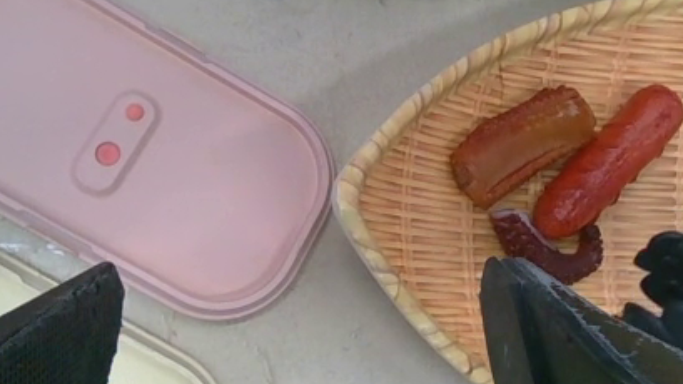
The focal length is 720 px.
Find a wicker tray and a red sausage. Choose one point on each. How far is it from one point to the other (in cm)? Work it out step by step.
Wicker tray: at (623, 44), depth ≈ 34.8 cm
Red sausage: at (613, 157), depth ≈ 32.8 cm
Gap across the image ≈ 5.6 cm
Depth gap = 34.8 - 32.8 = 2.0 cm
Straight-line distance = √(gap across the image² + depth gap²) = √(5.6² + 2.0²) = 5.9 cm
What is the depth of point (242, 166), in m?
0.318
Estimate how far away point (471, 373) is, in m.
0.288
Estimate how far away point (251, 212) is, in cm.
31.6
